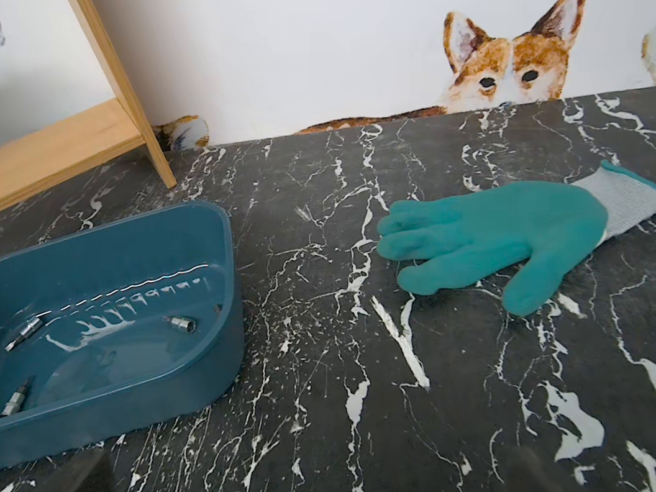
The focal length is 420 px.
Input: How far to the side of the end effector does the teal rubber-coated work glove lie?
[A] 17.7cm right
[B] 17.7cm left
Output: A
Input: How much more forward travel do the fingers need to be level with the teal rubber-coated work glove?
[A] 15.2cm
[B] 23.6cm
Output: B
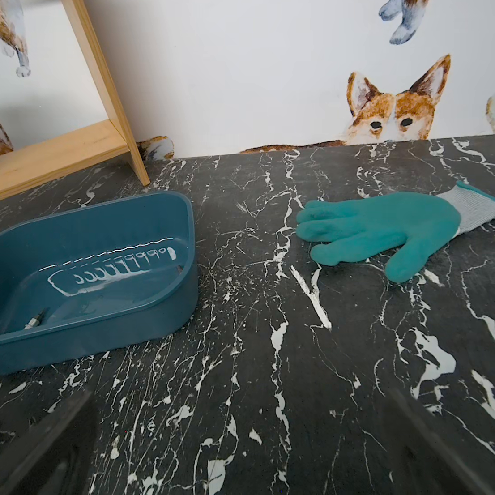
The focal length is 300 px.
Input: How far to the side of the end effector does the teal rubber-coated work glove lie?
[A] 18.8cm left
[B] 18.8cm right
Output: B
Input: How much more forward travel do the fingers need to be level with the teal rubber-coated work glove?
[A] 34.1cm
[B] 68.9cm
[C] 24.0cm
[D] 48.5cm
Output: C
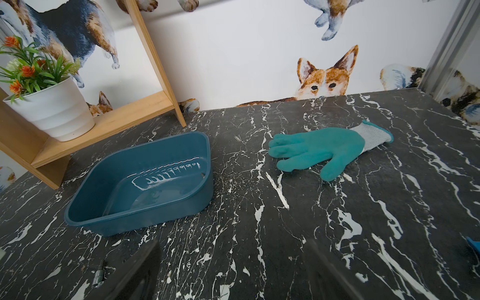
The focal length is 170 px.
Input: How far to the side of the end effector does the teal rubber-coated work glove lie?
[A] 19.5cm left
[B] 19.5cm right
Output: B
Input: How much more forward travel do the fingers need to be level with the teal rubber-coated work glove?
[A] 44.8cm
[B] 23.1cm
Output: B
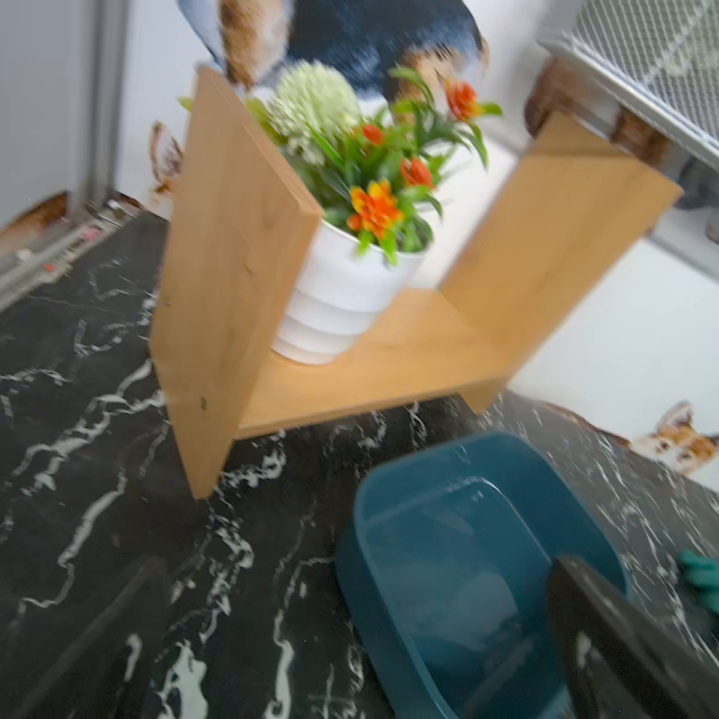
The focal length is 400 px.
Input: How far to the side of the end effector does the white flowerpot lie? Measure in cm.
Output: 0.9cm left
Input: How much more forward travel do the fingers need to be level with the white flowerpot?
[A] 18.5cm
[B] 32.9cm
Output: A
